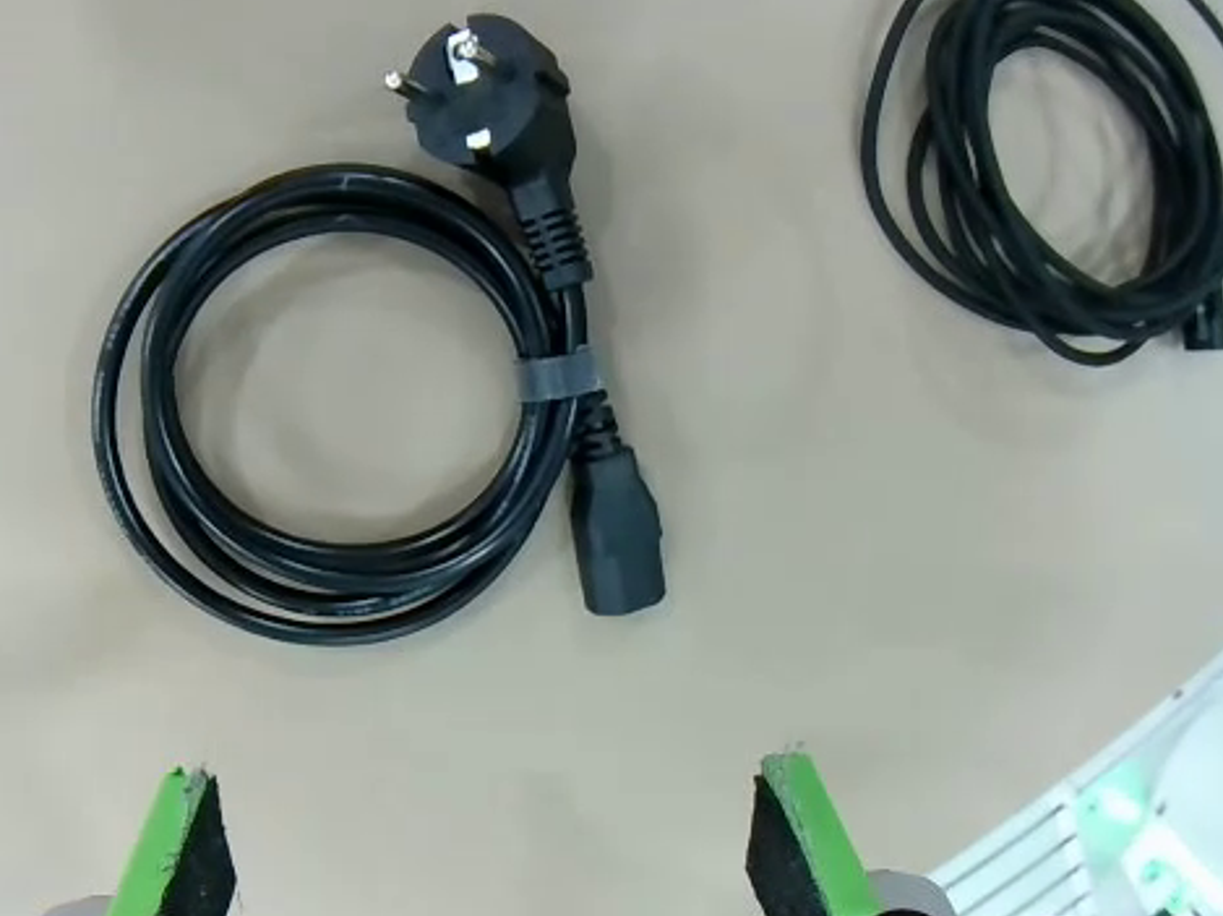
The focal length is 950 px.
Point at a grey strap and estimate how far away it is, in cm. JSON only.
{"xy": [572, 377], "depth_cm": 23.0}
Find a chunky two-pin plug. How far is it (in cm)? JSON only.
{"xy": [483, 90], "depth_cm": 19.8}
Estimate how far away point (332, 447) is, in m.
0.25
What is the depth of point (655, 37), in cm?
22.9
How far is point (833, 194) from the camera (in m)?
0.24
